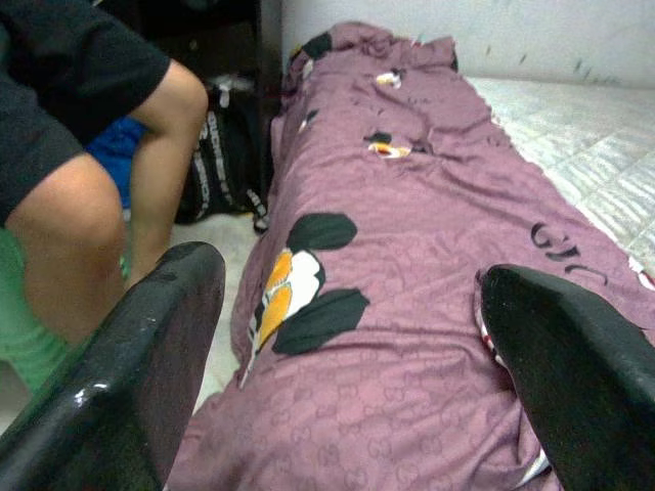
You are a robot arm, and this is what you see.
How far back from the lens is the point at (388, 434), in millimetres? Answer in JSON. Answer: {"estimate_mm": 290}
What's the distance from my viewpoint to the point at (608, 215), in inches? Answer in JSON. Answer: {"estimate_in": 26}
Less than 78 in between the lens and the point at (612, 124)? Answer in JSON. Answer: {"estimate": true}
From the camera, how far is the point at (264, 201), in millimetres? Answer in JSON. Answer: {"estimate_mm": 1323}
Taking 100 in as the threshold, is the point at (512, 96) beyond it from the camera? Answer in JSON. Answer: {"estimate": false}
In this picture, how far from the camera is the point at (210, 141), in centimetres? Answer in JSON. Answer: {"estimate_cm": 118}
